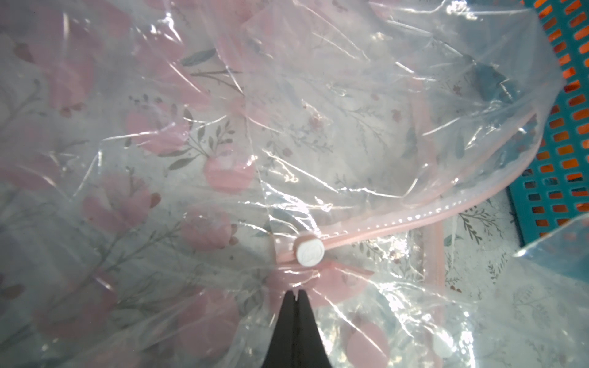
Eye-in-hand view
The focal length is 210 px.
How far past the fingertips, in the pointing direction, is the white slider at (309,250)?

2.3 cm in the pointing direction.

